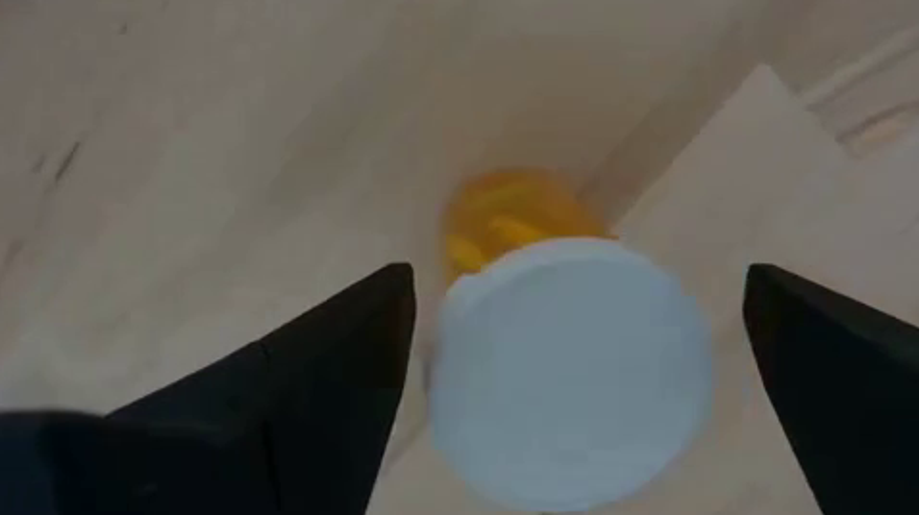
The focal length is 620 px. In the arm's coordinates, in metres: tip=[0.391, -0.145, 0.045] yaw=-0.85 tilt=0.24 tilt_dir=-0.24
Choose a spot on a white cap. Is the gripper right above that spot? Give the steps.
White cap: at (571, 375)
Where the gripper would land: (588, 295)
Offset right in the picture ≈ -0.007 m
Offset up in the picture ≈ -0.006 m
Picture right, in the arm's axes = (cos(yaw), sin(yaw)) = (cos(-0.85), sin(-0.85)) = (0.660, -0.751)
Picture up, in the arm's axes = (-sin(yaw), cos(yaw)) = (0.751, 0.660)
Move = offset right × picture right + offset up × picture up = -0.007 × (0.660, -0.751) + (-0.006) × (0.751, 0.660) = (-0.009, 0.001) m
Goal = tip + move = (0.391, -0.145) + (-0.009, 0.001) = (0.382, -0.144) m
Length of the move = √((-0.009)² + 0.001²) = 0.009 m
Lined up (within 0.02 m)? 0.009 < 0.02, so yes
